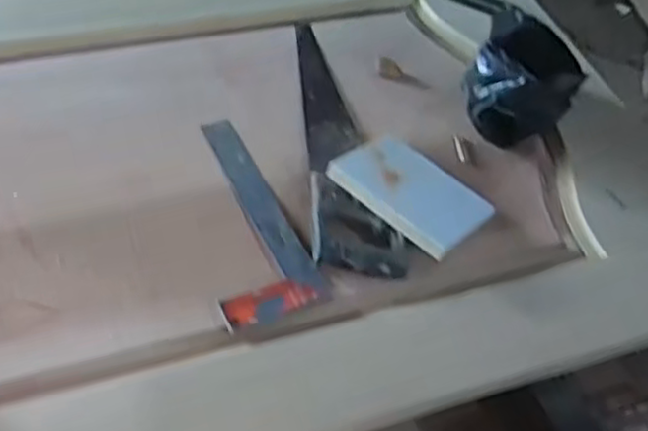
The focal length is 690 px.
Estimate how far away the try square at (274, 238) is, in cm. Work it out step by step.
Endpoints: (202, 126), (283, 317)
Physical span: about 24.5 cm
Span in the image = sqrt((283 - 202)^2 + (317 - 126)^2) = 207 px
Depth = focal length * physical span / span in the image = 690 * 24.5 / 207 = 81.7 cm
